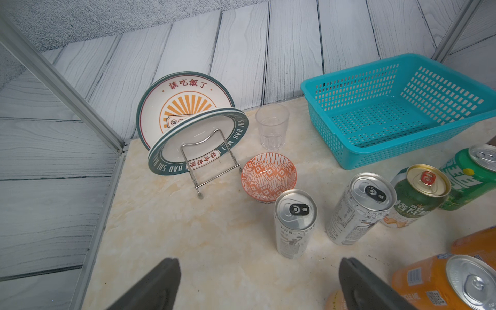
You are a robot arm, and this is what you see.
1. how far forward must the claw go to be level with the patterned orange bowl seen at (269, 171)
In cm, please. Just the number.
29.2
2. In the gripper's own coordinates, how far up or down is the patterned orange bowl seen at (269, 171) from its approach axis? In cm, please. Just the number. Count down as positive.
+11.0
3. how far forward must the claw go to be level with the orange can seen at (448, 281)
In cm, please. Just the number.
5.0
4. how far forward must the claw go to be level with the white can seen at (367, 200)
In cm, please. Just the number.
11.1
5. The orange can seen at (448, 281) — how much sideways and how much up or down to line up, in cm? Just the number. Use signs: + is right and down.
+20.9, +10.0
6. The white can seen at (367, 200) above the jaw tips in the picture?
Yep
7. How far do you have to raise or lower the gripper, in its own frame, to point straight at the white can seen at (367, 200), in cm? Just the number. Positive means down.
+4.7
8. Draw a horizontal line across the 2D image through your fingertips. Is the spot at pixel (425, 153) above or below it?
Above
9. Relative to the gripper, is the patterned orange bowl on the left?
Nope
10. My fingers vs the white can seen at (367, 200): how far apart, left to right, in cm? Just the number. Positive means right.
+14.1
